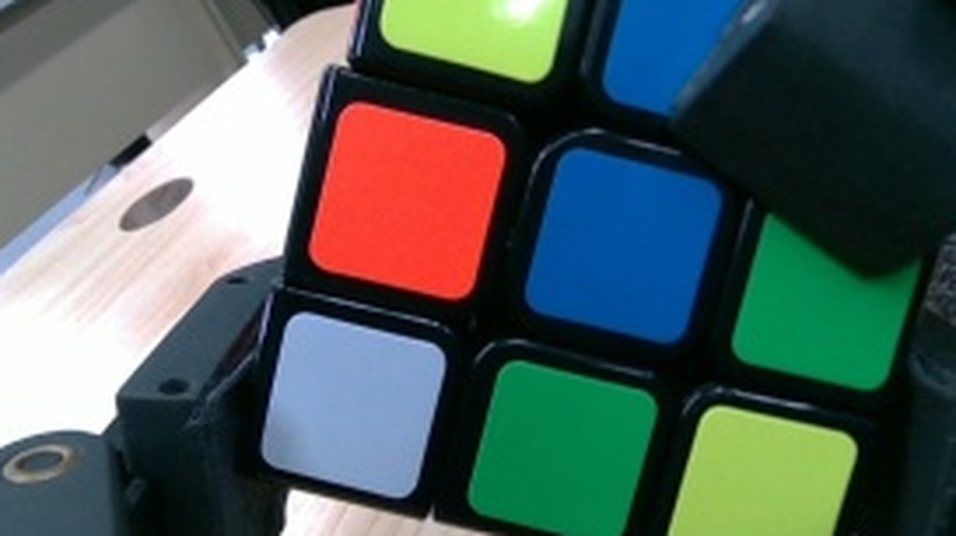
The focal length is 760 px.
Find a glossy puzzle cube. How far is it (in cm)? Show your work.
Pixel: (576, 359)
Opposite edges: (305, 156), (914, 301)
Size in pixels = sqrt((914 - 305)**2 + (301 - 156)**2) = 626 px
Real size ~ 6.5 cm
Depth = focal length * real size / size in pixels = 760 * 6.5 / 626 = 7.9 cm
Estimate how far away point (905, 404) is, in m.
0.08
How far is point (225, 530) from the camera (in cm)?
7.7
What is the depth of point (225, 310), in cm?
9.1
